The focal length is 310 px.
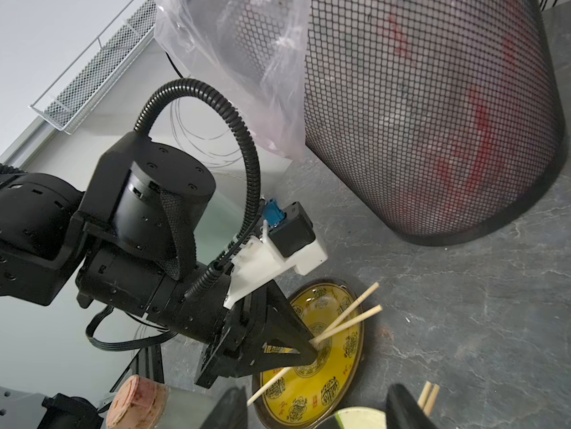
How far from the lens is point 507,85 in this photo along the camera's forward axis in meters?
0.185

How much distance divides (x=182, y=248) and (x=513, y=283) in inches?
9.45

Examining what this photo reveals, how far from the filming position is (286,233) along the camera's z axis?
0.756 ft

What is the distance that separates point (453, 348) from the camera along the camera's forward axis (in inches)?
8.43

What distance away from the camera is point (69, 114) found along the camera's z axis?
577mm

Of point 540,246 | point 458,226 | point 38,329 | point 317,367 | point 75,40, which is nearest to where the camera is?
point 540,246

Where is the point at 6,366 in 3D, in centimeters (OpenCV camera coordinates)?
(-52.8, 27.2, 63.0)

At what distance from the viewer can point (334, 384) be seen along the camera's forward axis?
0.268 metres

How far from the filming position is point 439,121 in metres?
0.191

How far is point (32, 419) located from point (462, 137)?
507 millimetres

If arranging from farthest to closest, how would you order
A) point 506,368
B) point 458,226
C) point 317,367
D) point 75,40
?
point 75,40
point 317,367
point 458,226
point 506,368

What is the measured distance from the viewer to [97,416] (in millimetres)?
420

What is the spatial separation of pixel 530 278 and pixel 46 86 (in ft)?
2.476

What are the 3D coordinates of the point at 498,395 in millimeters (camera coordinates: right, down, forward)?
(135, 107, 177)

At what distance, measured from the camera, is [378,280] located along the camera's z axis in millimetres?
308

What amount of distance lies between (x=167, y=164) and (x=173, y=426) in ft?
0.847

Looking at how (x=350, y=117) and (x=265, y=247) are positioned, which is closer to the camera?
(x=350, y=117)

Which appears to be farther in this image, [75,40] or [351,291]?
[75,40]

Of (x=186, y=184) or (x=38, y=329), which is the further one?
(x=38, y=329)

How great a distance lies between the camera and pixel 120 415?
0.303m

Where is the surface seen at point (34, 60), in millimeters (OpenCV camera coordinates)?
(-432, -249, 586)

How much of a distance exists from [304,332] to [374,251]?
116 millimetres

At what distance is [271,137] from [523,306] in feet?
0.697
